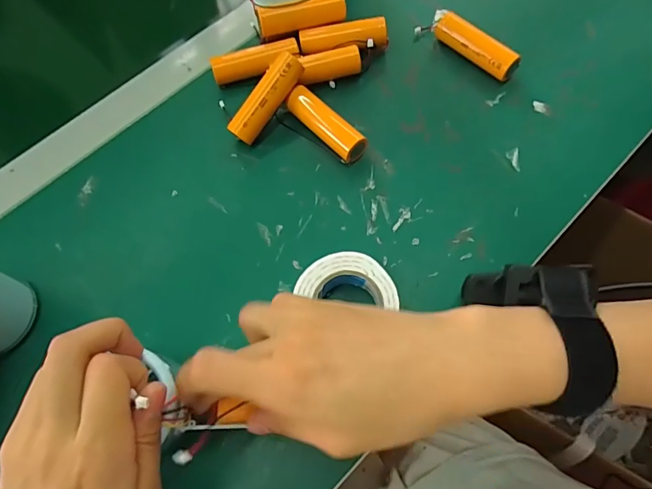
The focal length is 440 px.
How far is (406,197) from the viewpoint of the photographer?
318mm

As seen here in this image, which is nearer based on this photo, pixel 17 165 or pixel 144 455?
pixel 144 455

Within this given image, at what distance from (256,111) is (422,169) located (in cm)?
13.0

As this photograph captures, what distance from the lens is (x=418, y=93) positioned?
35.9cm

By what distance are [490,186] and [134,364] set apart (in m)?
0.256

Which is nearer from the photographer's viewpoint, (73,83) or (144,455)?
(144,455)

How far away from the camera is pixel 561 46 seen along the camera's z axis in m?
0.377

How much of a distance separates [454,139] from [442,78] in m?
0.064

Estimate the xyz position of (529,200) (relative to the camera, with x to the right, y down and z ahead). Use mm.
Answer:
(144, -31, 313)

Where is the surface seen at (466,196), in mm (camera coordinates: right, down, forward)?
(101, -35, 316)

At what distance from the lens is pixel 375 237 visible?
30.7 centimetres

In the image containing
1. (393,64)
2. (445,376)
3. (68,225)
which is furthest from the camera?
(393,64)

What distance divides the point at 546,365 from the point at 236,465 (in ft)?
0.582

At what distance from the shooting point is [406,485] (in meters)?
0.401

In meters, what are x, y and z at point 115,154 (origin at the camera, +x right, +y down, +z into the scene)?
(-0.163, -0.070, 0.342)

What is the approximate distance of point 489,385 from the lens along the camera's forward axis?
183mm

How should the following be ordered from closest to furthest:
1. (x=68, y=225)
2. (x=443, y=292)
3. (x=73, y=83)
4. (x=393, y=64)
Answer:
(x=443, y=292)
(x=68, y=225)
(x=393, y=64)
(x=73, y=83)

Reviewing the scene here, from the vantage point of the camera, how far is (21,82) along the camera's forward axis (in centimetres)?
101.4

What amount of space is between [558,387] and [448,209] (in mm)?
154

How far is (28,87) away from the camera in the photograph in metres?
1.035

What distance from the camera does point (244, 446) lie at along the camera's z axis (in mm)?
257

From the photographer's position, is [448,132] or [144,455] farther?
[448,132]

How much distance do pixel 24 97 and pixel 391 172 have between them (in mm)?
1077
